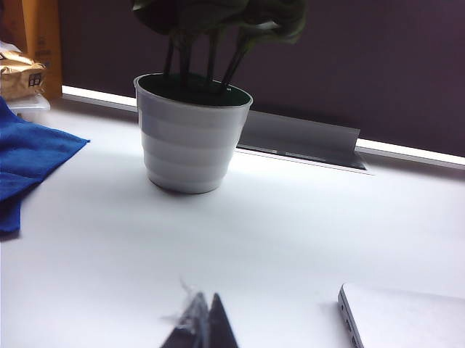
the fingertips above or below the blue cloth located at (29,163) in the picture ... below
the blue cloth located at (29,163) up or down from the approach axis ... down
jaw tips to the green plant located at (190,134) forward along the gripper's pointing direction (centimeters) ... 30.0
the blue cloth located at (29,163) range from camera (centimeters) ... 43.8
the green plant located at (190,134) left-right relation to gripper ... left
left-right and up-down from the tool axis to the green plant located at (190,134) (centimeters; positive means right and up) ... (-5.1, -6.8)
